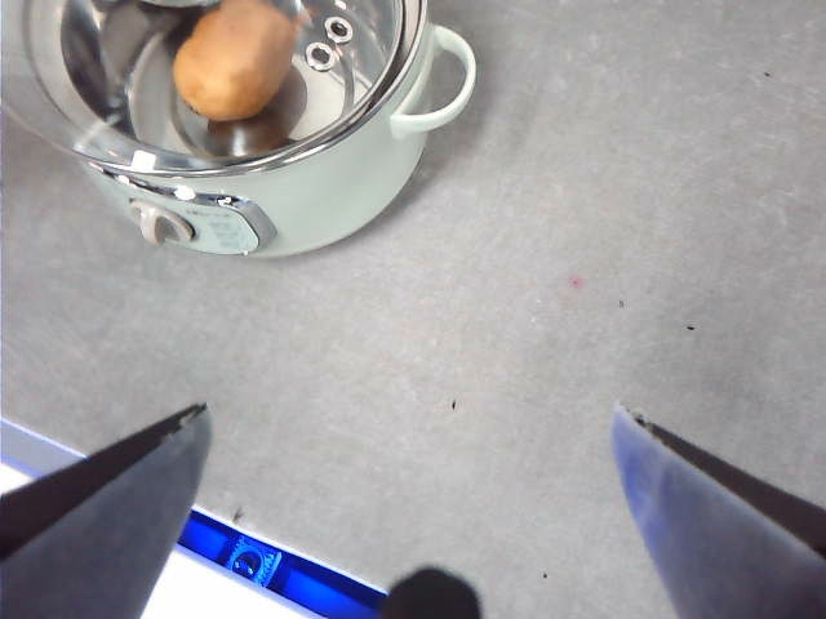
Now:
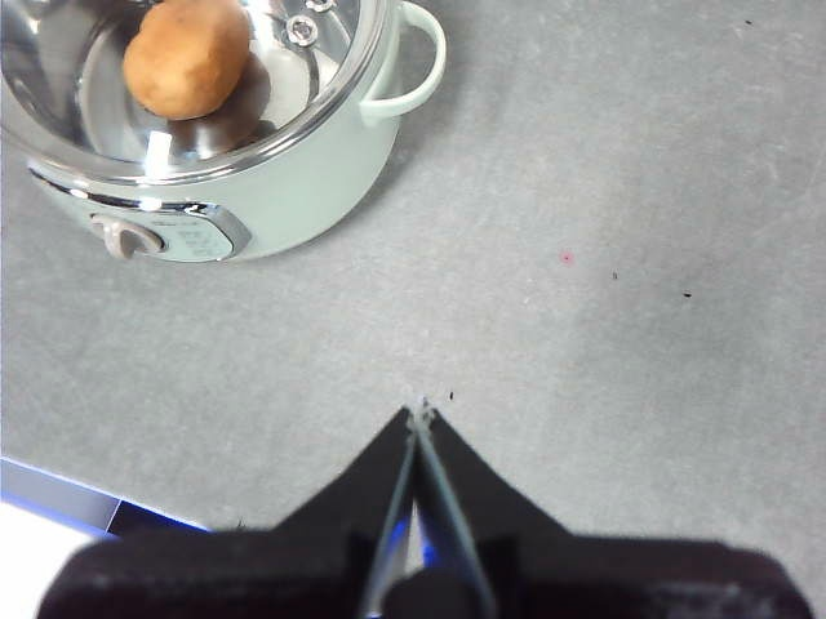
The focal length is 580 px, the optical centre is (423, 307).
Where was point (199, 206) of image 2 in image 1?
[232, 199]
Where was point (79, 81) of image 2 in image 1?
[131, 77]
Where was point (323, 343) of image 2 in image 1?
[334, 344]
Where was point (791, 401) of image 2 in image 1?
[786, 440]
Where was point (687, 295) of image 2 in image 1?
[690, 328]
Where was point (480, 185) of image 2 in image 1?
[498, 206]
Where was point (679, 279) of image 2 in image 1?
[683, 312]
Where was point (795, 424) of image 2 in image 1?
[789, 463]
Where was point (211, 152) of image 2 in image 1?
[245, 152]
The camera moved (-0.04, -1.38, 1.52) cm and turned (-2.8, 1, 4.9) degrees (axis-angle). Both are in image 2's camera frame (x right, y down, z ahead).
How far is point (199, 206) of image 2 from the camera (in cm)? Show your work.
Same point in image 1: (232, 199)
Lens distortion: small
With the camera's turn undone = (232, 199) rotated by (2.8, -1, -4.9) degrees = (209, 186)
Shift in y = 186 - 206 = -20 px
Pixels from centre = 186 - 307 = -121 px
Depth = (focal length × move down - pixels from centre × move ahead) / shift = (580 × (-1.38) - (-121) × 1.52) / (-20) = (-800.4 - (-183.92)) / (-20) = -616.48 / (-20) = 30.8 cm
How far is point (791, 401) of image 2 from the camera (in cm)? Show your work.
Same point in image 1: (786, 440)
Lens distortion: small
With the camera's turn undone = (786, 440) rotated by (2.8, -1, -4.9) degrees = (778, 379)
Shift in y = 379 - 401 = -22 px
Pixels from centre = 379 - 307 = 72 px
Depth = (focal length × move down - pixels from centre × move ahead) / shift = (580 × (-1.38) - 72 × 1.52) / (-22) = (-800.4 - 109.44) / (-22) = -909.84 / (-22) = 41.4 cm
